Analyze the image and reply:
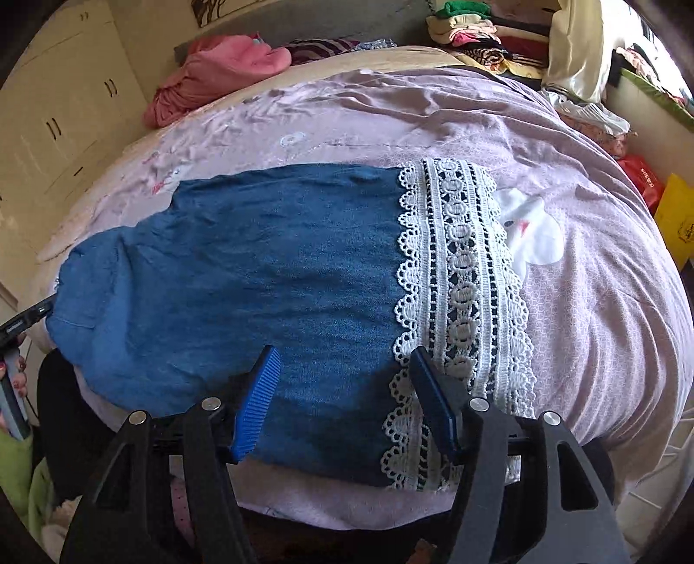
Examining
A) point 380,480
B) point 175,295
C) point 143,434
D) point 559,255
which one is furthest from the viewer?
point 175,295

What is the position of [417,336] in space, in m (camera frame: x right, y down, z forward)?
(0.034, 0.024, 0.119)

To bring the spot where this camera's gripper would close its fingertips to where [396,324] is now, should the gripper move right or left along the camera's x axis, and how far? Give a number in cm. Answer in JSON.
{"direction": "right", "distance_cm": 2.3}

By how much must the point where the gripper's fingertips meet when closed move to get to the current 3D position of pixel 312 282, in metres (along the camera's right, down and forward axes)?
(-0.019, -0.038, 0.017)

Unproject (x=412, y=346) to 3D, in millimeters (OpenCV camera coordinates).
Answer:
(31, 28, 117)

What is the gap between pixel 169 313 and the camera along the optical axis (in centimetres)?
17.1

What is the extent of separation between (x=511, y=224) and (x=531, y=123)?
190mm

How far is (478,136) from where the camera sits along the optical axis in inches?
8.65

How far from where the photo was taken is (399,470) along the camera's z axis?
0.309ft

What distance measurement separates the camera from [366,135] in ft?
0.915

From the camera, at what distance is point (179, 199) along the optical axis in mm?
224

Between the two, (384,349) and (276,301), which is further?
(276,301)

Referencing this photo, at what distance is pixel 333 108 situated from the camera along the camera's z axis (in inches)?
14.11

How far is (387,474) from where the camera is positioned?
0.095 metres

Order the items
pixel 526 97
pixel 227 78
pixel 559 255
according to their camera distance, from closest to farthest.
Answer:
pixel 559 255
pixel 526 97
pixel 227 78

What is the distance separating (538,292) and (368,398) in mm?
114

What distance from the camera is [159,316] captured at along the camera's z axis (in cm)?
17.3

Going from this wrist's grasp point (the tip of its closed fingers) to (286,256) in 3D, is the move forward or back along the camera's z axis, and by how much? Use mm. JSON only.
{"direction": "forward", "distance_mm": 32}

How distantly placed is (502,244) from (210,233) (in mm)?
210

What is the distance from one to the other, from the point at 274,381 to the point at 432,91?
1.340 ft

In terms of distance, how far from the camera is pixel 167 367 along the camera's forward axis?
150mm

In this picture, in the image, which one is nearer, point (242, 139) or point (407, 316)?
point (407, 316)

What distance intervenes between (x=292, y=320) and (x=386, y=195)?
0.099 m

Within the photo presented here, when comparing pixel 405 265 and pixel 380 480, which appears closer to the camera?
pixel 380 480

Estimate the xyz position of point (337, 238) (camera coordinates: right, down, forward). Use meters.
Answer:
(-0.004, -0.028, 0.159)

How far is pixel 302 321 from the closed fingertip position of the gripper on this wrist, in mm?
30

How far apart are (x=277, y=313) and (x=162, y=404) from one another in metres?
0.111
